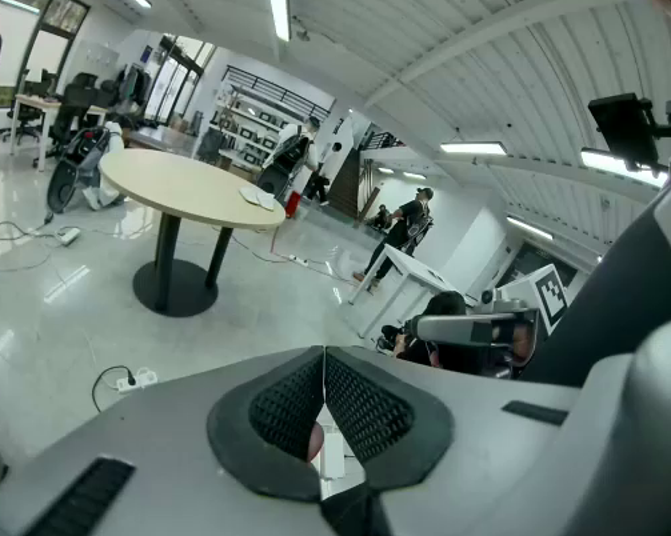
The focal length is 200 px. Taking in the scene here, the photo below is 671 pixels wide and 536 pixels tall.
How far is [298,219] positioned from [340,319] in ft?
8.83

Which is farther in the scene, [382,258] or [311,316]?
[382,258]

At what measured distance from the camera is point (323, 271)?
8.485 feet

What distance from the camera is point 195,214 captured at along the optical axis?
0.57 meters

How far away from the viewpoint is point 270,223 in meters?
0.86

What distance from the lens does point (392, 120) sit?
3.64 metres

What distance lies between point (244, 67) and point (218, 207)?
33.228ft

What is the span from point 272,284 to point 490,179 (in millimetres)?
4837

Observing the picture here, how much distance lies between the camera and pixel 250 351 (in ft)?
3.66

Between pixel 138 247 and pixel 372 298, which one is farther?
pixel 372 298

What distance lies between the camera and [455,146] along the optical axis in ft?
8.25

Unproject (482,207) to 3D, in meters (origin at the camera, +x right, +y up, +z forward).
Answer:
(3.479, 1.359, 4.071)

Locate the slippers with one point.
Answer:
[256, 195]

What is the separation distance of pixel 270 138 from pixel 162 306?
3.50 metres

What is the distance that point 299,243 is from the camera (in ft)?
9.70

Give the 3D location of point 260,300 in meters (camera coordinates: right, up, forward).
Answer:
(-0.588, -0.266, 1.533)

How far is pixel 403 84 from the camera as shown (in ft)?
6.63

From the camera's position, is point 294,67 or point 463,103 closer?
point 463,103
